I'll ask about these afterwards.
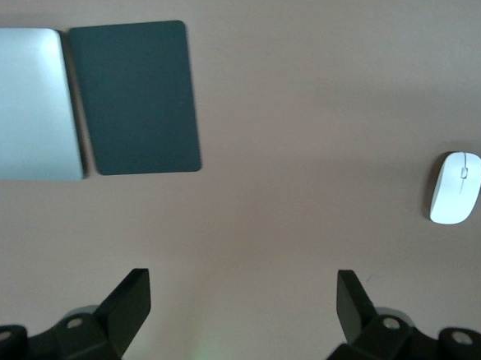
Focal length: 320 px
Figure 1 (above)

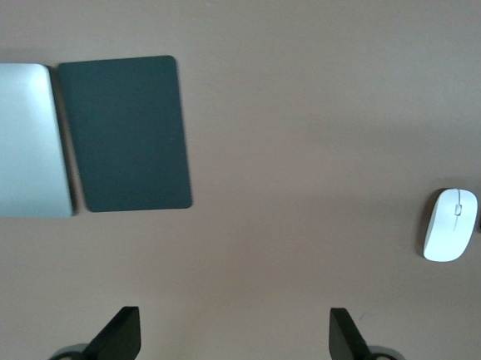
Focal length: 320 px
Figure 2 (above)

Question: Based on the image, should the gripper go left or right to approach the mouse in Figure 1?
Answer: right

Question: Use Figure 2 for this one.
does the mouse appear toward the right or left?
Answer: right

